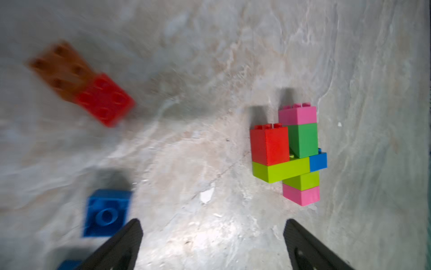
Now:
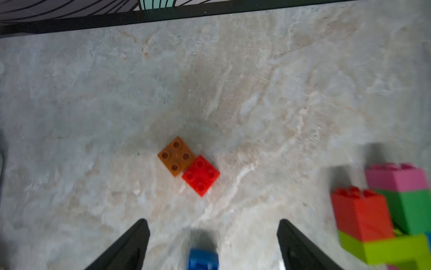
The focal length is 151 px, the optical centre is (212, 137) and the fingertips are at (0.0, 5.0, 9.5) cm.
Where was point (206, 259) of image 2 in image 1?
[116, 197]
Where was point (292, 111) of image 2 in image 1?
[224, 43]
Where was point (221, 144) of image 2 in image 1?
[138, 68]
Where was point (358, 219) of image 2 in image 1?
[267, 147]
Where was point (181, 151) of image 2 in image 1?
[71, 62]
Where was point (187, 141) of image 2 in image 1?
[86, 56]
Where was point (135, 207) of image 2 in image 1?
[2, 144]
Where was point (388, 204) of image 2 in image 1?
[288, 134]
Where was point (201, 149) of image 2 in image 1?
[109, 71]
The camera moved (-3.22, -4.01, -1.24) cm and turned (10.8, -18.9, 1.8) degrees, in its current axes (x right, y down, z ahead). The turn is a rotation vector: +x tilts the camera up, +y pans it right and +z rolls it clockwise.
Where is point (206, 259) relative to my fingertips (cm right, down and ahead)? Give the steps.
Same point in image 1: (116, 197)
Lens distortion: small, but non-square pixels can throw off triangulation
Depth by eye ~ 15.8 cm
Right of the camera ~ -0.6 cm
Down from the camera ~ 12.0 cm
Offset = (right, down, depth) - fingertips = (-0.6, 12.0, 15.8) - (0.0, 5.0, 9.5) = (-0.6, 7.0, 6.3) cm
Is that point where the fingertips would close? no
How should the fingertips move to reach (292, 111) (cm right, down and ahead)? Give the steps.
Same point in image 1: (224, 43)
Lens distortion: small, but non-square pixels can throw off triangulation
Depth by eye ~ 19.9 cm
Right of the camera ~ 10.5 cm
Down from the camera ~ -3.2 cm
Offset = (right, down, depth) - fingertips = (10.5, -3.2, 19.9) - (0.0, 5.0, 9.5) = (10.5, -8.2, 10.4) cm
Is that point where the fingertips would close? no
